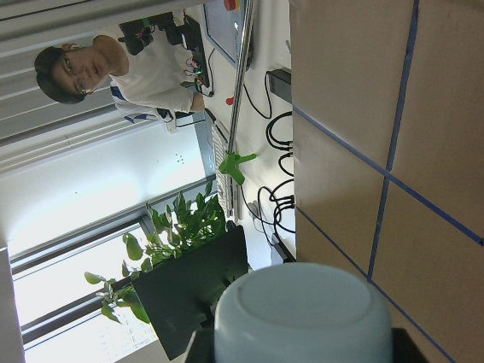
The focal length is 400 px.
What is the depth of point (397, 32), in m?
0.445
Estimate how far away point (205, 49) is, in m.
1.173
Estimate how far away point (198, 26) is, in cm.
114.4
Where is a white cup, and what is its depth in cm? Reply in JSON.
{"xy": [303, 329], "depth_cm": 10.9}
